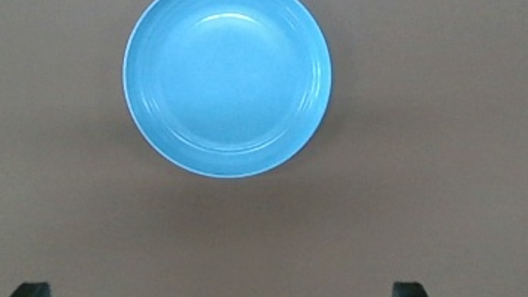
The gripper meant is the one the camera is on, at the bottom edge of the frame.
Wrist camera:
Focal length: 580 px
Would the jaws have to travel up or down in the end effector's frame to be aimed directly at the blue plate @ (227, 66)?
up

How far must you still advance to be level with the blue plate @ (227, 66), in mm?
approx. 409 mm

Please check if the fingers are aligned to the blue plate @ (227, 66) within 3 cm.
no

